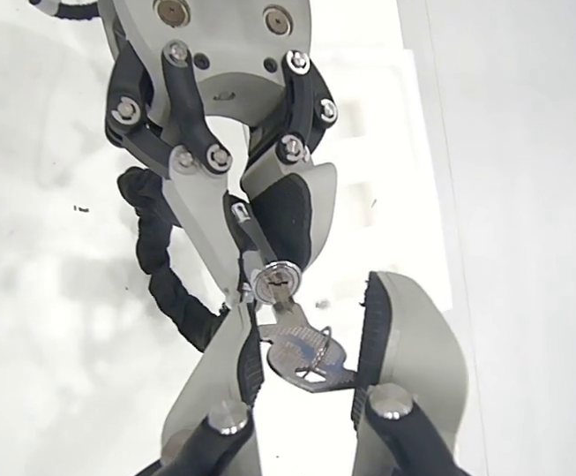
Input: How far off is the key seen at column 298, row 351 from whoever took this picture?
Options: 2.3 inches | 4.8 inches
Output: 4.8 inches
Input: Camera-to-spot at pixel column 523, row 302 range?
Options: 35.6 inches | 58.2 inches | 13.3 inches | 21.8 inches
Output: 58.2 inches
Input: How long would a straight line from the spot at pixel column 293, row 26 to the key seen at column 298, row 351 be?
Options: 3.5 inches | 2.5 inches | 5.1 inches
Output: 5.1 inches
